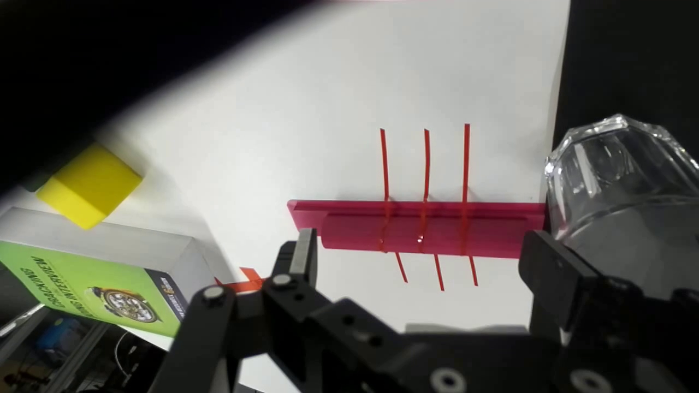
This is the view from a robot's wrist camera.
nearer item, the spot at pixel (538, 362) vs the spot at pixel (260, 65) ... The spot at pixel (538, 362)
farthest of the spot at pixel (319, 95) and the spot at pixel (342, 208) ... The spot at pixel (342, 208)
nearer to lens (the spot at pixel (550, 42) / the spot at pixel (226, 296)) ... The spot at pixel (226, 296)
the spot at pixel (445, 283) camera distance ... 33.9 cm
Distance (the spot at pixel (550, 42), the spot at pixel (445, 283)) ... 21.9 cm
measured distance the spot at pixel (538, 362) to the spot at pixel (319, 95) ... 19.6 cm
